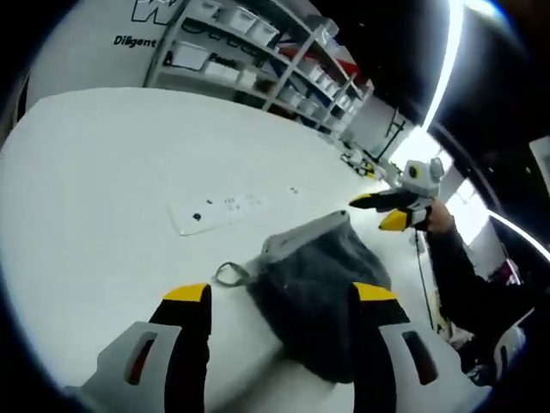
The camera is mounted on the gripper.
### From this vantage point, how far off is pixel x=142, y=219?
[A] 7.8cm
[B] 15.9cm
B

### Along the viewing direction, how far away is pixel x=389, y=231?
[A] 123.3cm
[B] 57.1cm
B

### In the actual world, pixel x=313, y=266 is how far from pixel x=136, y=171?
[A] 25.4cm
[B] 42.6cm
A

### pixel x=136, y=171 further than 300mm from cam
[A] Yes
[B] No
B

